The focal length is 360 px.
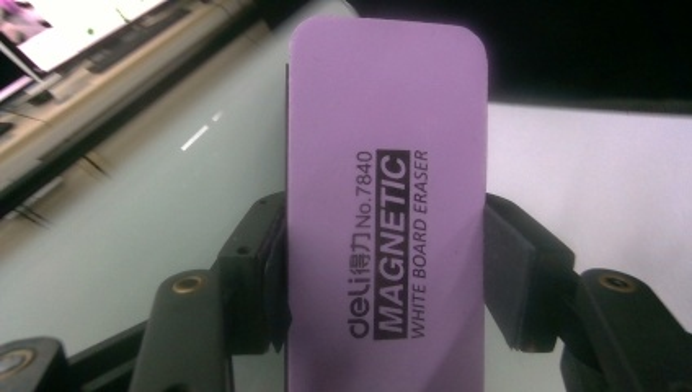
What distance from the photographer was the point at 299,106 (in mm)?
77

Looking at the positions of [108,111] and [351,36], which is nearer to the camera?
[351,36]

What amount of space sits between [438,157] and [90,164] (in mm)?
1394

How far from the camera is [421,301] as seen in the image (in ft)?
0.257

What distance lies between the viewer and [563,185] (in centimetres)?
35.6

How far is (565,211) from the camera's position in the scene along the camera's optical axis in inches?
13.29

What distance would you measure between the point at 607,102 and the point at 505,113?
110 millimetres

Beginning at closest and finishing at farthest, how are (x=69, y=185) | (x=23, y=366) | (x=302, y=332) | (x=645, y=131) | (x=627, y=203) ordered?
(x=23, y=366) → (x=302, y=332) → (x=627, y=203) → (x=645, y=131) → (x=69, y=185)

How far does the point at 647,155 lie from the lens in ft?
1.130

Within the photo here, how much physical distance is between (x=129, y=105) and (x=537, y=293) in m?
1.372

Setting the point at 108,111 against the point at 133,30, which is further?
the point at 133,30

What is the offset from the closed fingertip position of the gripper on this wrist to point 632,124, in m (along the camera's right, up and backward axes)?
(0.295, 0.083, -0.260)

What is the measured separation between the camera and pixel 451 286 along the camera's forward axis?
3.12 inches

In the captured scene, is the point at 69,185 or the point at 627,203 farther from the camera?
the point at 69,185

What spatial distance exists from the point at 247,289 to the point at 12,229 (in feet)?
4.621

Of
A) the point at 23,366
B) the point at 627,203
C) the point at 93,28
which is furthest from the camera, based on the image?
the point at 93,28

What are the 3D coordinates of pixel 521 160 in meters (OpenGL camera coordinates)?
(0.197, 0.040, -0.397)

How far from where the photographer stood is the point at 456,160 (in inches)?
3.14

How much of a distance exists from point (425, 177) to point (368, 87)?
2.3 centimetres

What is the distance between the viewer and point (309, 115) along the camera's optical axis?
77mm

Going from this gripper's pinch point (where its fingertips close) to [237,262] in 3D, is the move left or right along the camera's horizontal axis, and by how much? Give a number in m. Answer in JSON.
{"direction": "left", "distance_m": 0.029}

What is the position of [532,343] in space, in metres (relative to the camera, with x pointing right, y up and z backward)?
(0.038, -0.030, -0.071)

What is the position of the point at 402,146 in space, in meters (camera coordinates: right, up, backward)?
(0.012, 0.011, -0.078)

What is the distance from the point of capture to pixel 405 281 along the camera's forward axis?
7.8 centimetres

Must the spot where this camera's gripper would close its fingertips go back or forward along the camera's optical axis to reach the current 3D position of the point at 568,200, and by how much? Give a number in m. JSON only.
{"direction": "forward", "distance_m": 0.230}

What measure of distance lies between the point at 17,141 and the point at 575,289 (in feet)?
4.677

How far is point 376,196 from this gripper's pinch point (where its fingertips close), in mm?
37
